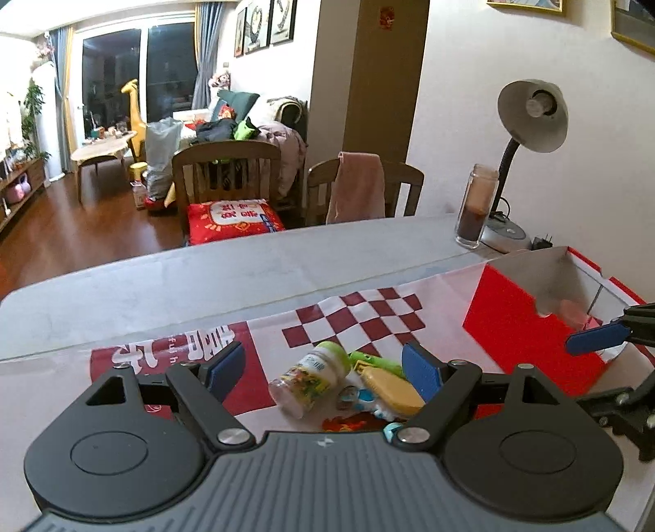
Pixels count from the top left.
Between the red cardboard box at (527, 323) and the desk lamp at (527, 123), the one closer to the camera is the red cardboard box.
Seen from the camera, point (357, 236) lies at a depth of sixty centimetres.
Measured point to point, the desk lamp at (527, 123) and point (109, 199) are three hundred eighteen centimetres apart.
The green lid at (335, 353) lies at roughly thirty centimetres from the camera.
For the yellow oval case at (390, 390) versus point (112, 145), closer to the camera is the yellow oval case at (390, 390).
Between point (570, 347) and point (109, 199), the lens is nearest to point (570, 347).
